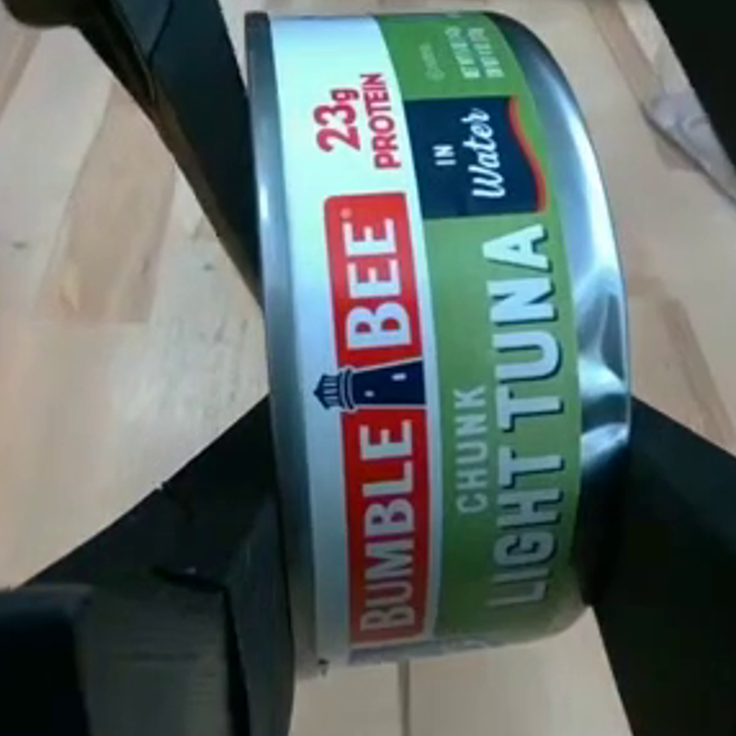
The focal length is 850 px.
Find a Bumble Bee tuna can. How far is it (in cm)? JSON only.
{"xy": [433, 328], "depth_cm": 8.0}
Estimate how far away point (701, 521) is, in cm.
6.9
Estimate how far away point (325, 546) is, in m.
0.083
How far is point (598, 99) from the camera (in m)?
0.473
